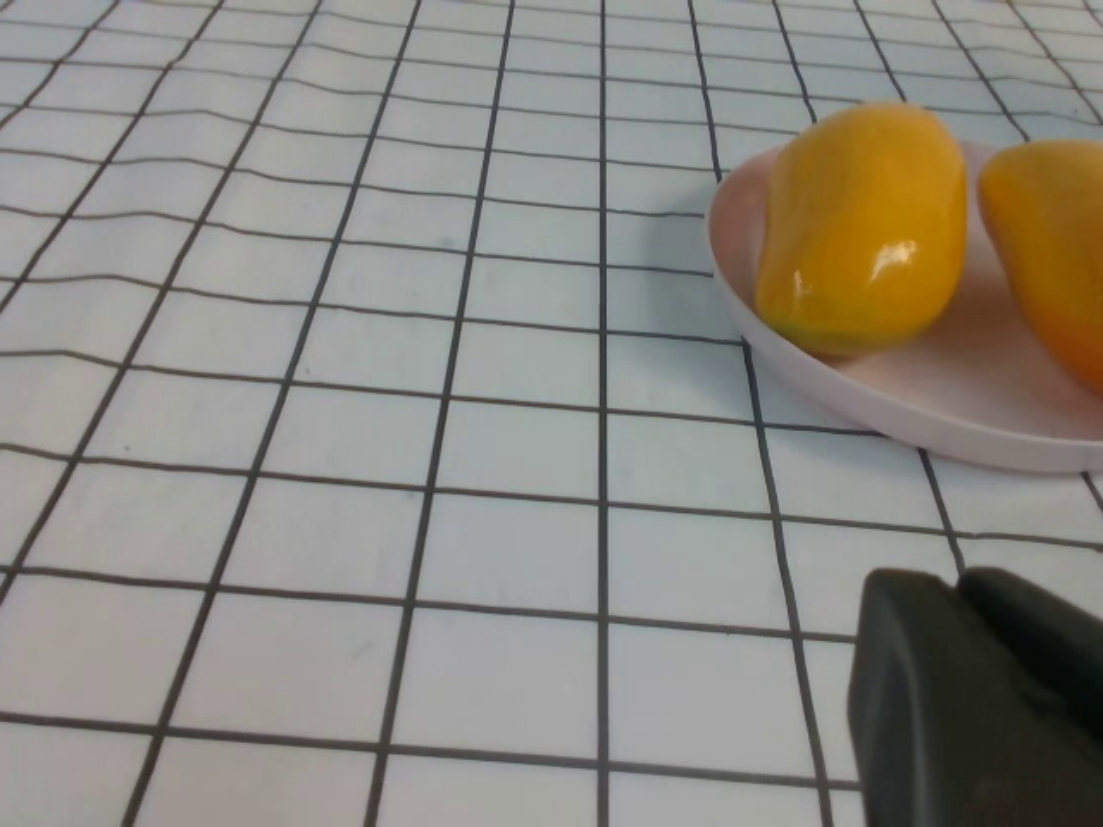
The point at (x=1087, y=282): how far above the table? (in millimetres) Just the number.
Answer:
51
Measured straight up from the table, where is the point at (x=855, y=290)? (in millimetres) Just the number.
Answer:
43
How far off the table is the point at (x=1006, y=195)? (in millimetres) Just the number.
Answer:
47
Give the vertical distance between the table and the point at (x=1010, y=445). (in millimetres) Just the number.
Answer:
17
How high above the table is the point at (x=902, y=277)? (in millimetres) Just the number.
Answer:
47
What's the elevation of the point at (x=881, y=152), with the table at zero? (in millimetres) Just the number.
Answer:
66
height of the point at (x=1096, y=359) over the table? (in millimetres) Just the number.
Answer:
33
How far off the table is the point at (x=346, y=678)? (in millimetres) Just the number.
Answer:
0
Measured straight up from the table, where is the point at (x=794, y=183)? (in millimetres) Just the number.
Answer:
51
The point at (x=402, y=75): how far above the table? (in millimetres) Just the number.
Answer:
0
